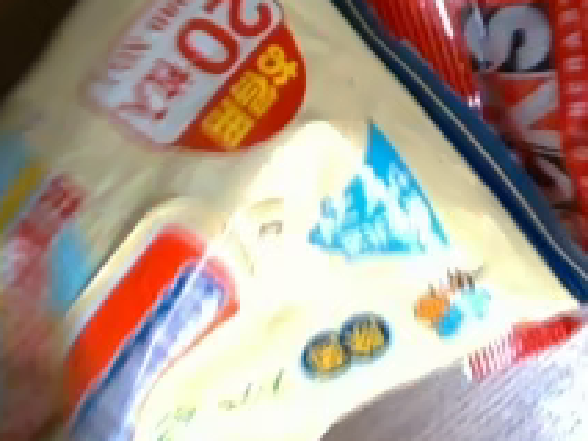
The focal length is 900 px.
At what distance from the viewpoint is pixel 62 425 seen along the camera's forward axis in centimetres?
16.1

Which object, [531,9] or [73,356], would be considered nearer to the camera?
[73,356]

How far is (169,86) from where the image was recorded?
0.518 ft

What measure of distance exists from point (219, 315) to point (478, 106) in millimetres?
73

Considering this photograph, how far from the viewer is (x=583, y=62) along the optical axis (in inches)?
7.23

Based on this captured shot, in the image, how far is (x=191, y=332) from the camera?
0.526ft

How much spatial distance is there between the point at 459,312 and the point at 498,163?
0.106 ft

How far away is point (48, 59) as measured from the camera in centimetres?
16.7

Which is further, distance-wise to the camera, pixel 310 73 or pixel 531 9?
pixel 531 9

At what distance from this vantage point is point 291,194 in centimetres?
16.3

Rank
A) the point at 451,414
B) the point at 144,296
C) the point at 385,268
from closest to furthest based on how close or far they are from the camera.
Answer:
1. the point at 144,296
2. the point at 385,268
3. the point at 451,414

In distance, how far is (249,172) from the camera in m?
0.158

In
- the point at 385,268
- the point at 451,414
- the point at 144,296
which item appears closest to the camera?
the point at 144,296

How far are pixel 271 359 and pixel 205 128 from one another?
0.167 ft

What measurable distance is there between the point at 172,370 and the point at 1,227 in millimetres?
40

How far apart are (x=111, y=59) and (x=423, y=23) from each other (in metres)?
0.065

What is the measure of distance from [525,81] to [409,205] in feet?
0.125

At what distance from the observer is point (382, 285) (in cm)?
18.1

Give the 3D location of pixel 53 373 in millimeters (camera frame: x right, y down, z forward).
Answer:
(-42, 27, 161)

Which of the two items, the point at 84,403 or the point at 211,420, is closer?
the point at 84,403

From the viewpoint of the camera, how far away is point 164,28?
0.158 meters

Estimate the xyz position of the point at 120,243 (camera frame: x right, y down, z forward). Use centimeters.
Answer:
(-3.0, 0.4, 15.6)

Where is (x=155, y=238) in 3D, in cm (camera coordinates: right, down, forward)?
(-2.4, 0.3, 15.6)
